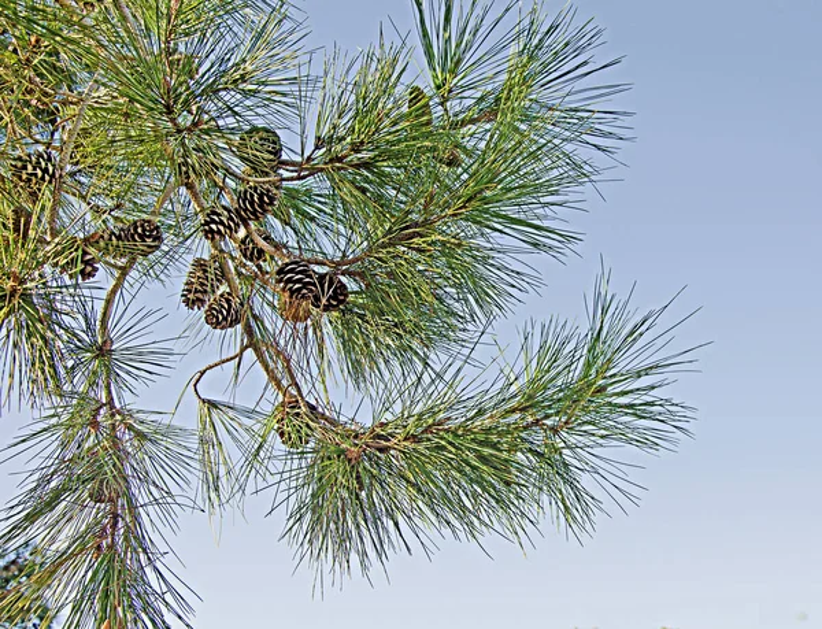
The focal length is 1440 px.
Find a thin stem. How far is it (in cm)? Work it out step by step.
Position in the image: (67, 158)
Edges: (50, 239), (95, 74)
Apparent span = √((95 - 50)² + (239 - 74)²) = 171 px
Physical span ≈ 20.6 cm
Distance from the camera = focal length · physical span / apparent span = 1440 · 20.6 / 171 = 173.5 cm
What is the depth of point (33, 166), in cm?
186.3
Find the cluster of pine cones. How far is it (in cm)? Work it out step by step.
Position in the image: (233, 226)
Edges: (247, 130), (285, 318)
Apparent span = √((285 - 247)² + (318 - 130)²) = 192 px
Physical span ≈ 23.6 cm
Distance from the camera = focal length · physical span / apparent span = 1440 · 23.6 / 192 = 177.0 cm
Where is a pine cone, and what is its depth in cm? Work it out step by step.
Position in the image: (200, 282)
Edges: (189, 309), (213, 259)
Apparent span = √((213 - 189)² + (309 - 259)²) = 55 px
Physical span ≈ 7.5 cm
Distance from the camera = focal length · physical span / apparent span = 1440 · 7.5 / 55 = 196.4 cm
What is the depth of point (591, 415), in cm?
171.0
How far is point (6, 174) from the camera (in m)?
1.885
